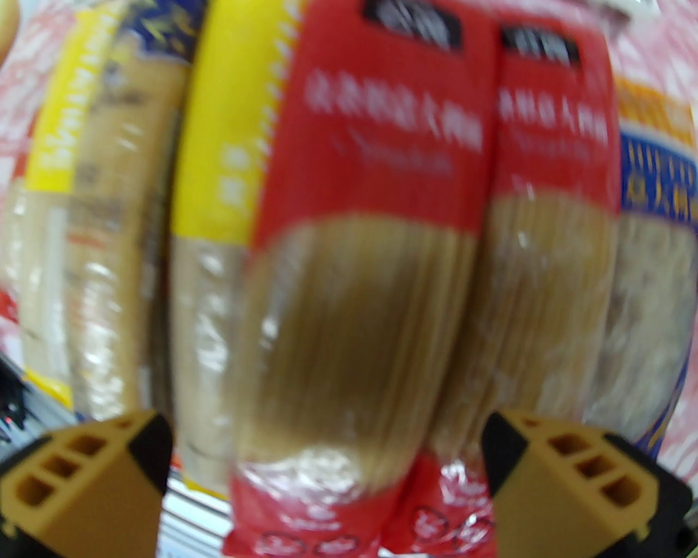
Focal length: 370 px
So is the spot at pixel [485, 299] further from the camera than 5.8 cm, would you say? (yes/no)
Yes.
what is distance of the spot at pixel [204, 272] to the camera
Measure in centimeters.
14.6 cm.
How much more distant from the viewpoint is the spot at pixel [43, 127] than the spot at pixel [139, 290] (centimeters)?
2.6 cm.
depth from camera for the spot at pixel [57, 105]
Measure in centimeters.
17.4 cm.
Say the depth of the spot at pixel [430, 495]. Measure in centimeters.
12.4 cm.
